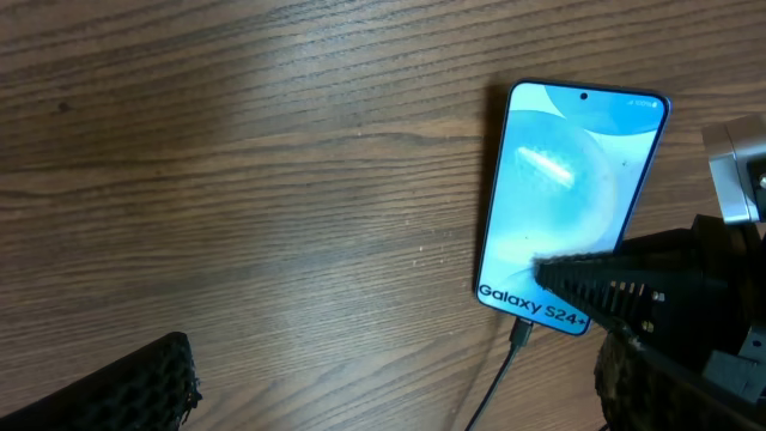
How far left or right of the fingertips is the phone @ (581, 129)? 10.5 cm right
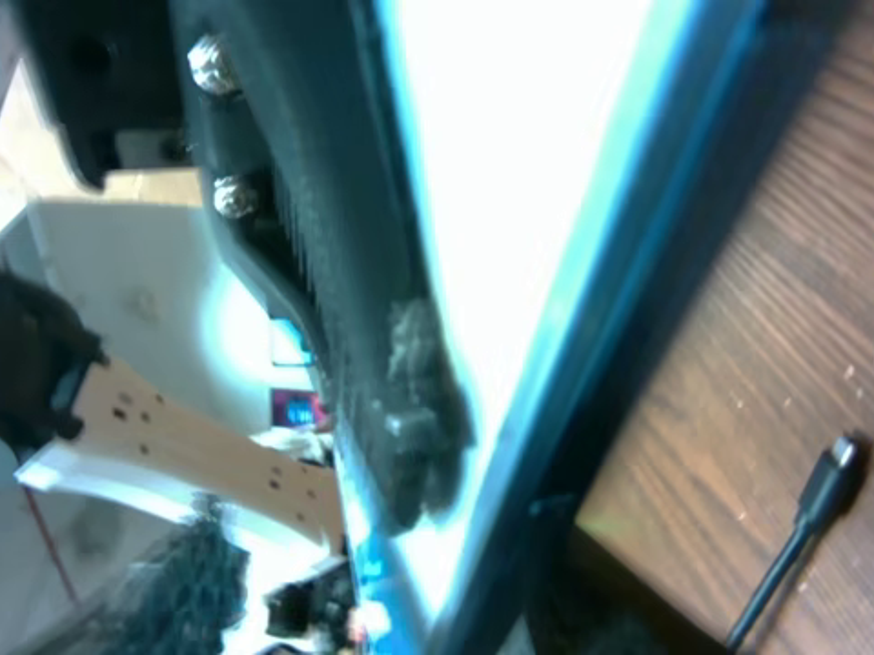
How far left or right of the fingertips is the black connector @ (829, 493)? 12.8 cm right
